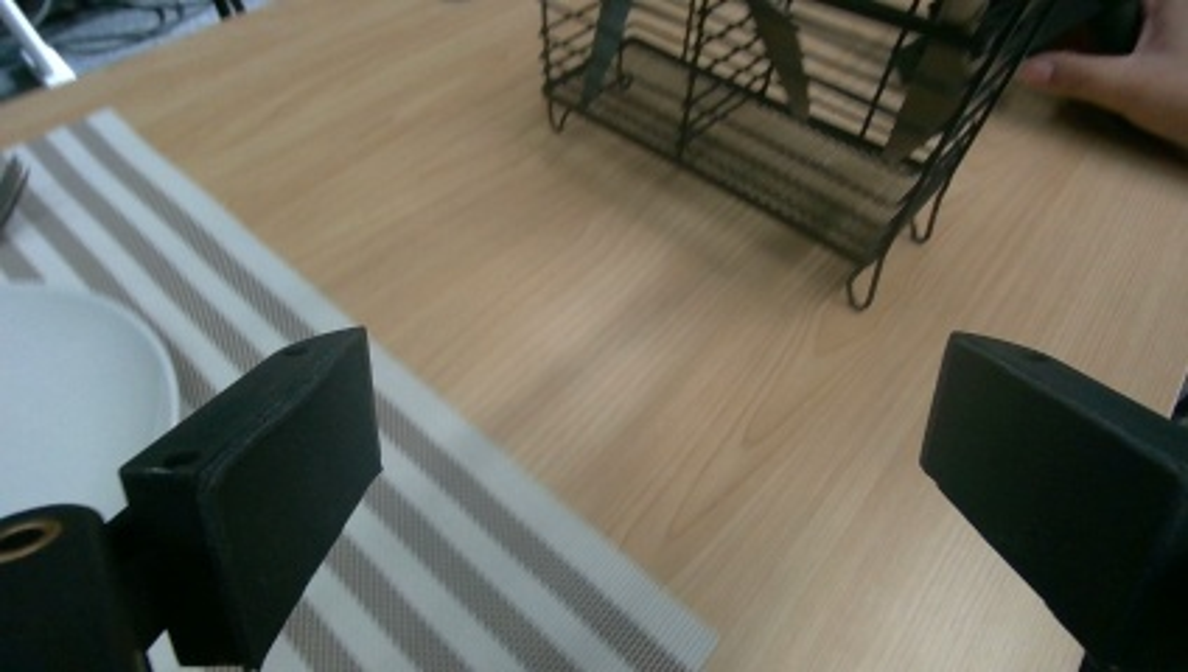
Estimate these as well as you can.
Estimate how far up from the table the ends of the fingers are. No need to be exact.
~13 cm.
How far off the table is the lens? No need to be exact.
~22 cm.
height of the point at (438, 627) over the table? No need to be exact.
~0 cm.
